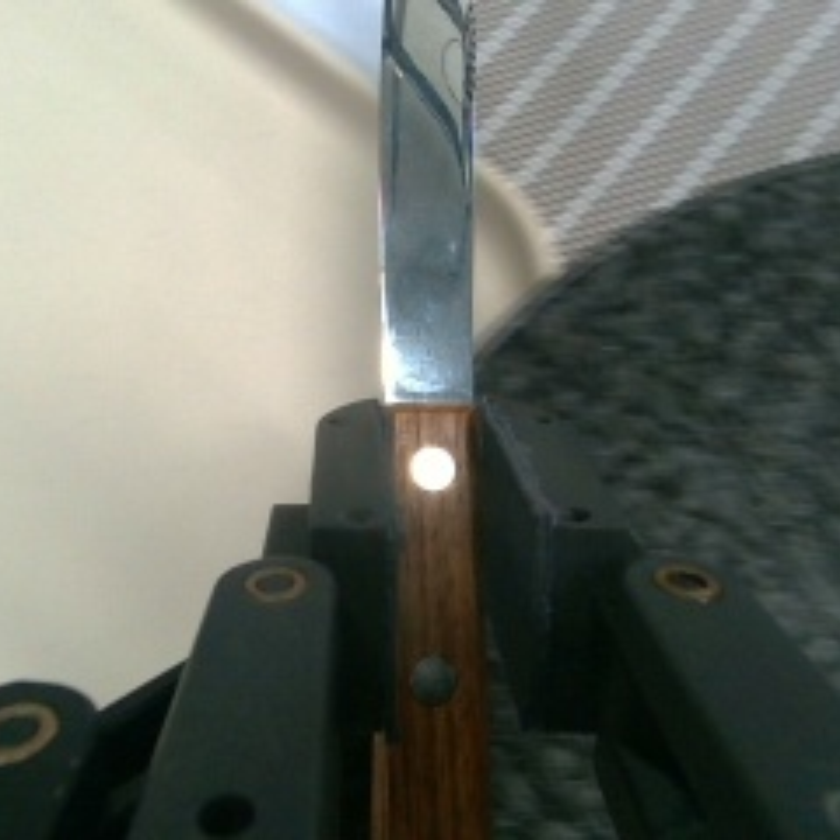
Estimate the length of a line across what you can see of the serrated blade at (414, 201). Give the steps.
Real size ≈ 1.2 cm
Opposite edges: (383, 201), (470, 201)
Size in the image = 470 - 383 = 87 px
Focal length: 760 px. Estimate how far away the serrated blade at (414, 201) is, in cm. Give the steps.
Depth = focal length × real size / size in the image = 760 × 1.2 / 87 = 10.5 cm
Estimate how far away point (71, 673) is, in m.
0.146
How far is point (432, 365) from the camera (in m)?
0.098
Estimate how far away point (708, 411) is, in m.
0.125
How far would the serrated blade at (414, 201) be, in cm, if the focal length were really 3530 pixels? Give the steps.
Depth = focal length × real size / size in the image = 3530 × 1.2 / 87 = 48.7 cm
